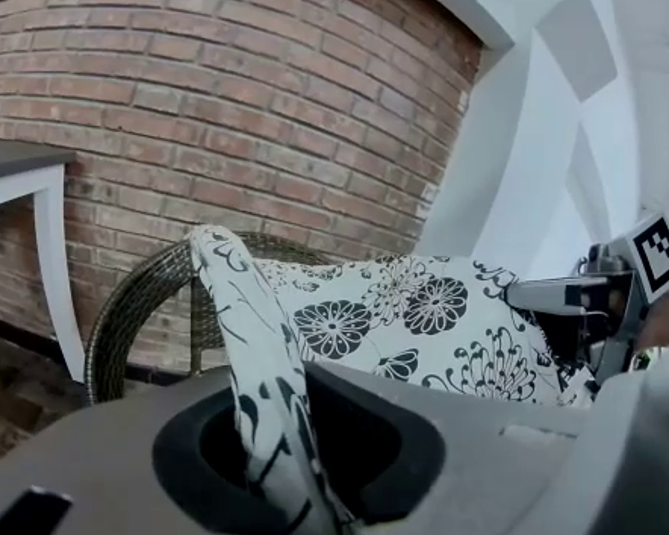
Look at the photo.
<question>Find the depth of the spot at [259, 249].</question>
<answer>~468 mm</answer>
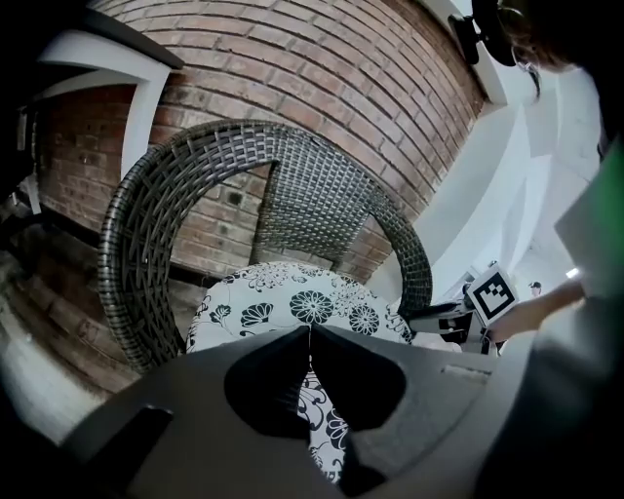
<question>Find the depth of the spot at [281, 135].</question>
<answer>~223 mm</answer>
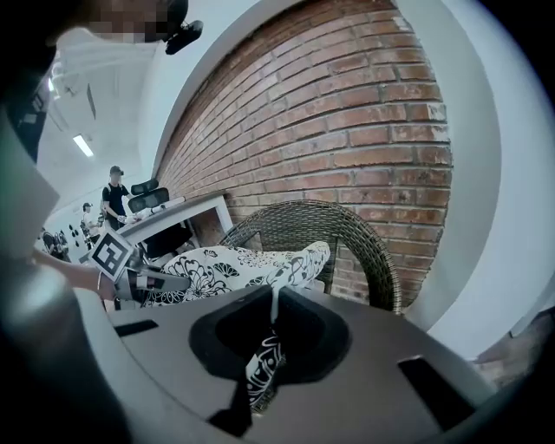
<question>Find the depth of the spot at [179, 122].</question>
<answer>~811 mm</answer>
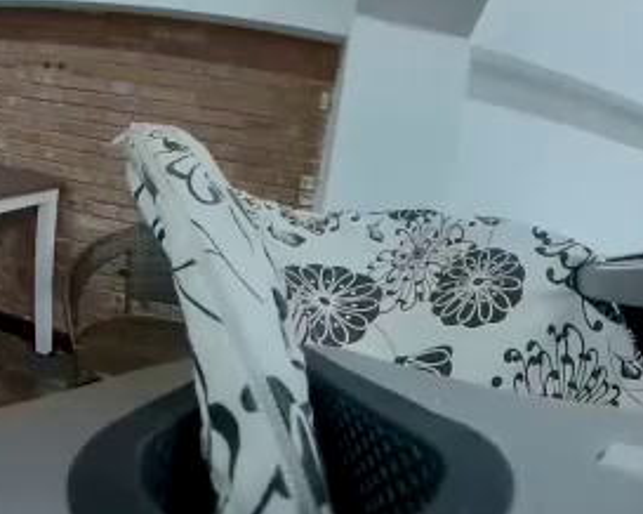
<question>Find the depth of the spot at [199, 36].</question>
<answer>~1074 mm</answer>
